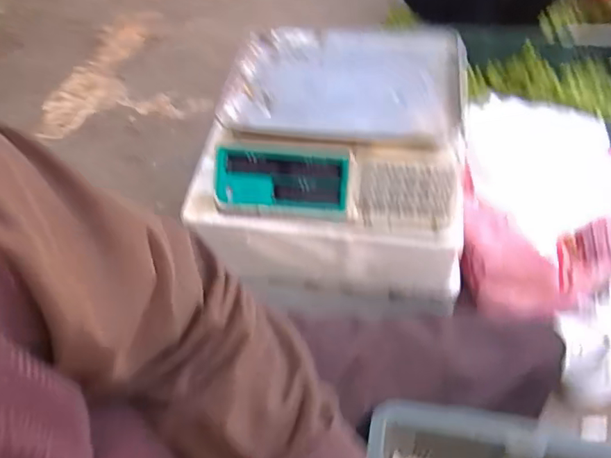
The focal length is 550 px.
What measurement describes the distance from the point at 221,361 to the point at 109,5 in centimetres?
179.3

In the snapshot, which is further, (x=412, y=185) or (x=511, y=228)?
(x=511, y=228)

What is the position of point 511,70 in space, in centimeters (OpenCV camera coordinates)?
(47.5, -36.6, 126.1)

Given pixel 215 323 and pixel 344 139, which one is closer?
pixel 215 323

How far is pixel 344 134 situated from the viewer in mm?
719

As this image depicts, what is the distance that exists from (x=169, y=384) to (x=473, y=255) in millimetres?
668

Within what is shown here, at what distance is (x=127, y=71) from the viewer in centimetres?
150.9

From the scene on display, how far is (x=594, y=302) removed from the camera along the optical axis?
788mm

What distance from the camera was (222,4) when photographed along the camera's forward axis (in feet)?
5.30

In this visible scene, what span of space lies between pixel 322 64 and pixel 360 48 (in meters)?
0.06

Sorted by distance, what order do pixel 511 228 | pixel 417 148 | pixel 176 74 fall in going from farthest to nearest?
pixel 176 74, pixel 511 228, pixel 417 148

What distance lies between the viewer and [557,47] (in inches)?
51.04

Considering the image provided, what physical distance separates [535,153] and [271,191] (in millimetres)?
427

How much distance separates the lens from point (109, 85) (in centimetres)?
146.1

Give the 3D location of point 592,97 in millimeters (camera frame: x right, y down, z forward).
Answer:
(578, -265, 1101)

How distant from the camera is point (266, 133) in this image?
2.394ft

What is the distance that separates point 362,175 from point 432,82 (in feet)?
0.54

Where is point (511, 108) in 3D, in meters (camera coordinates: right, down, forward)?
(0.327, -0.191, 0.868)

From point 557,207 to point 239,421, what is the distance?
693mm

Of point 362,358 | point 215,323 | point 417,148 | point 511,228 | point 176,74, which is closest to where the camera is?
point 215,323

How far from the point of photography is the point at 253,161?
74.7 cm

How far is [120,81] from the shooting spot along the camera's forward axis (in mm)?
1479

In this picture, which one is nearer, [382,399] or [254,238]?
[382,399]
